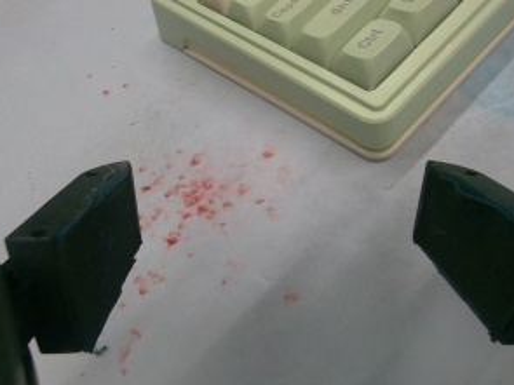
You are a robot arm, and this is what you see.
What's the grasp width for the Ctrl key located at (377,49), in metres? 0.023 metres
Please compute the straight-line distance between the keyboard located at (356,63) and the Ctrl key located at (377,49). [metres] 0.007 metres
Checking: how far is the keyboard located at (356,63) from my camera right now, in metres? 0.121 metres
